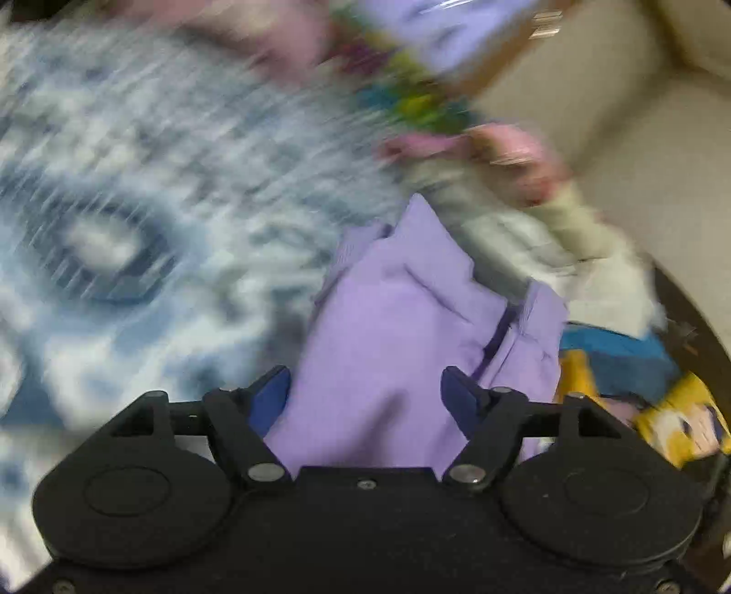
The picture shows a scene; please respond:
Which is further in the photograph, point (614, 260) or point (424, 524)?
point (614, 260)

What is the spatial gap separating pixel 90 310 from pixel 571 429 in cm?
25.7

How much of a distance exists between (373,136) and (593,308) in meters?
0.974

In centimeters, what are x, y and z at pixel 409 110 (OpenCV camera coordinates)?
(19.1, -84.7, 141.2)

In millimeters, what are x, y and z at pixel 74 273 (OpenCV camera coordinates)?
(-207, -14, 173)

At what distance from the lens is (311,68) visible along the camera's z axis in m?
0.934

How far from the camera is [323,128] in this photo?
86.7cm

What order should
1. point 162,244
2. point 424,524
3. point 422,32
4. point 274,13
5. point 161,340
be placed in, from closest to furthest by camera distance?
point 424,524
point 161,340
point 162,244
point 274,13
point 422,32

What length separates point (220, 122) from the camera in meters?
0.485

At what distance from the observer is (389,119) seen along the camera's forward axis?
56.68 inches

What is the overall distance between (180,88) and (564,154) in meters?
1.888

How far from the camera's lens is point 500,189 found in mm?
746

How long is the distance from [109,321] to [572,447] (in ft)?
0.810

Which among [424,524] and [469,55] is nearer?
[424,524]

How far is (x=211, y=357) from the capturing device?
0.225m

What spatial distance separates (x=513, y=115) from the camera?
1.466m

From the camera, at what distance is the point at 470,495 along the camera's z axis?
0.055 meters
